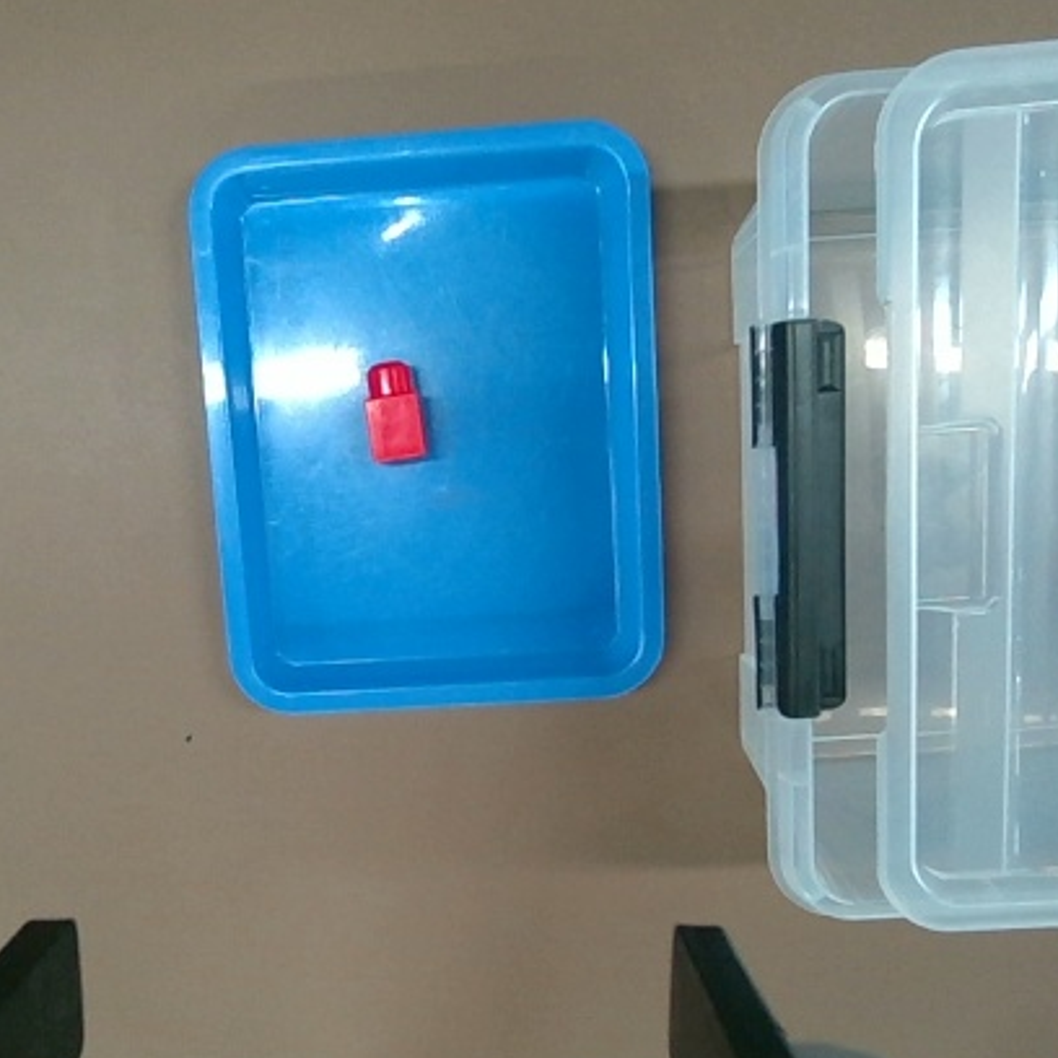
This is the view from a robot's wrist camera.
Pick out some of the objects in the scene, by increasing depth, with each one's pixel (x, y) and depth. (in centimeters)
- small red object: [395, 423], 58.9 cm
- blue plastic tray: [509, 268], 60.3 cm

